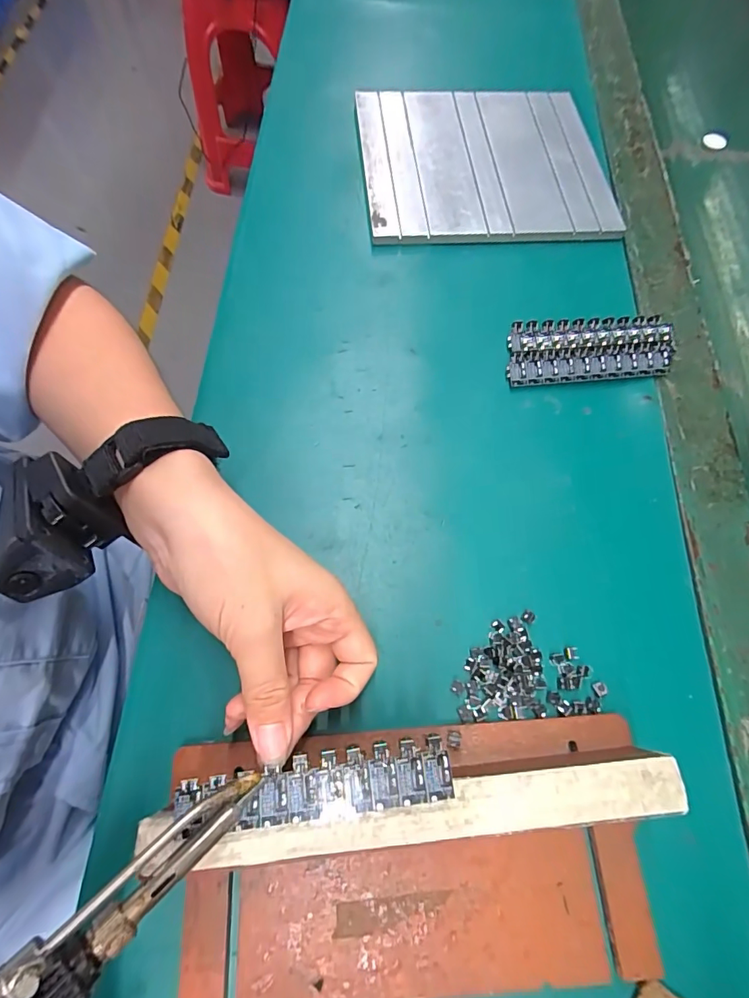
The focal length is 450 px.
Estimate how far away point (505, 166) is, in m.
0.374
